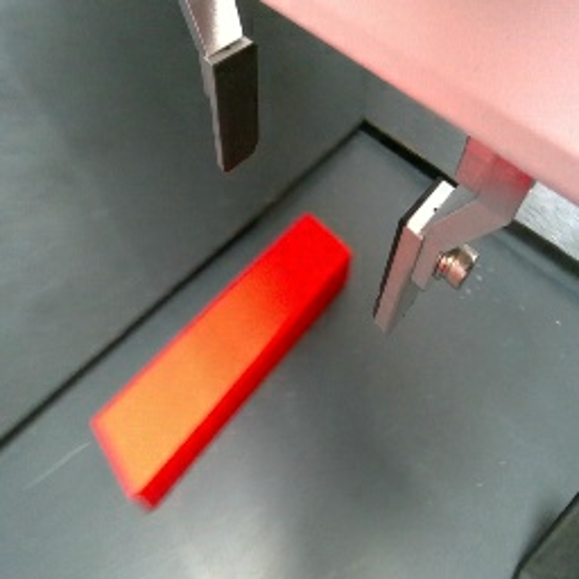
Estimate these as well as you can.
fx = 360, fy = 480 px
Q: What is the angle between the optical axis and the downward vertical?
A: 37 deg.
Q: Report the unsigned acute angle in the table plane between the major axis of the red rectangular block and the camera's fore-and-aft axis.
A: 47 deg.
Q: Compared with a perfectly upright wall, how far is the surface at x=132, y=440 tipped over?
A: 88 deg.
